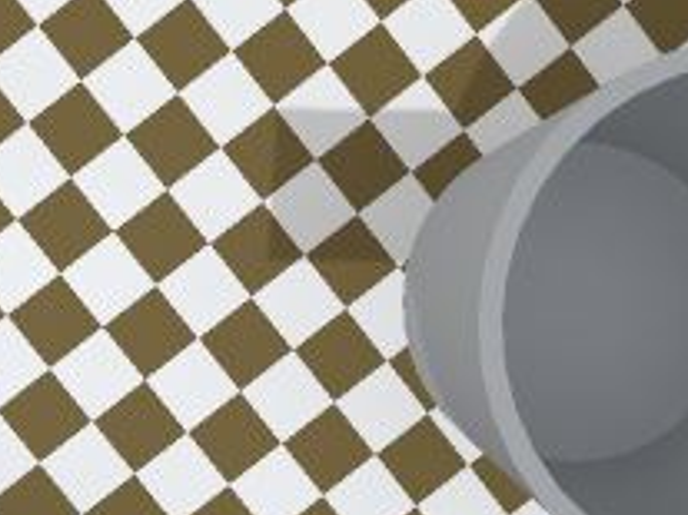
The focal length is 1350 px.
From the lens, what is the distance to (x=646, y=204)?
0.279 metres

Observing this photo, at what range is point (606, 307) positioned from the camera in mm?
278

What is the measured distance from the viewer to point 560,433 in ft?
0.911

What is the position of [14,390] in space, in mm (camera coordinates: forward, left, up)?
(277, 68, -27)

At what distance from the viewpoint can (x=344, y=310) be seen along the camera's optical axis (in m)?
0.280

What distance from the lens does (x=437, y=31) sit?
0.282 metres

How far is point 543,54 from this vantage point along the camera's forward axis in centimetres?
28.3

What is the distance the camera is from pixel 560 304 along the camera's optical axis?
0.912 ft

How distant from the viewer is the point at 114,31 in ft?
0.915

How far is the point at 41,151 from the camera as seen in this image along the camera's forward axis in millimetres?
278

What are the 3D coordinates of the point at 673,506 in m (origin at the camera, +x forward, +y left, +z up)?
(0.222, -0.055, -0.041)
